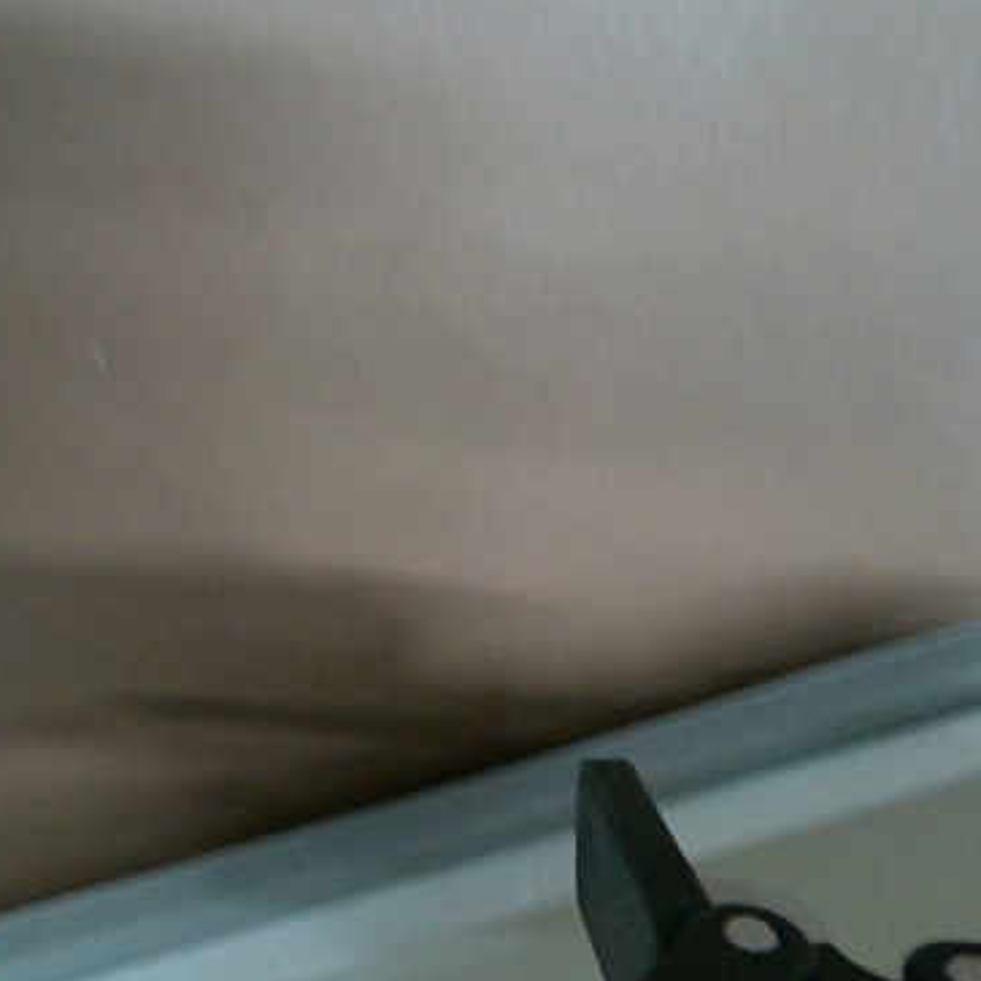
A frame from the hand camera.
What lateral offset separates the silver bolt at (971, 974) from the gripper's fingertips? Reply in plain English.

Approximately 2.7 inches to the right.

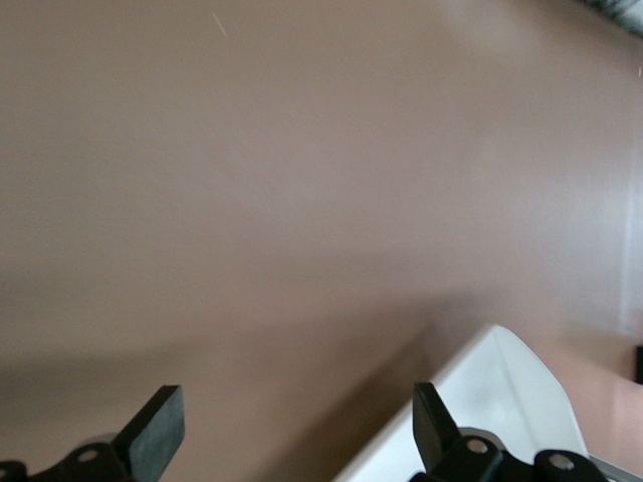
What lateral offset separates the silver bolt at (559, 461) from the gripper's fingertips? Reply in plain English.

Approximately 2.7 inches to the right.

